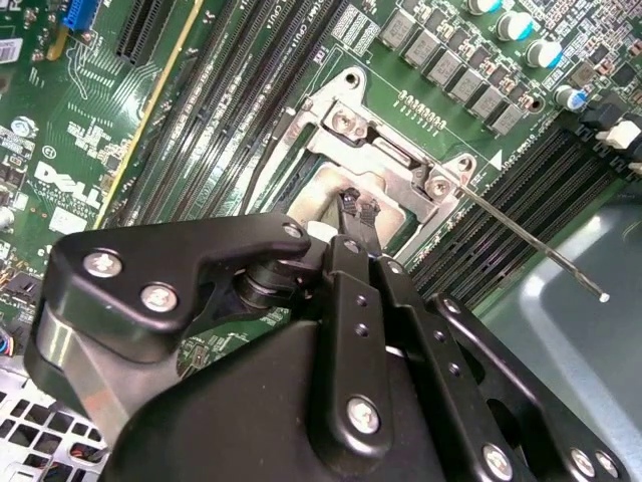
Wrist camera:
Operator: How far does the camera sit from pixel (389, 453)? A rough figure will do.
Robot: Approx. 7 cm.
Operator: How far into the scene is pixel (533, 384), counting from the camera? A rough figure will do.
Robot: Approx. 10 cm.
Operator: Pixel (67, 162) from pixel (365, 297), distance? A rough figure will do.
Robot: Approx. 13 cm.
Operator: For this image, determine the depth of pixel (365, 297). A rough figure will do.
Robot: Approx. 10 cm.
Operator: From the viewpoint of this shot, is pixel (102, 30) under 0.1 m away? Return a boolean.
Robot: False
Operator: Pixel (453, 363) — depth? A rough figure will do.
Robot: Approx. 9 cm.
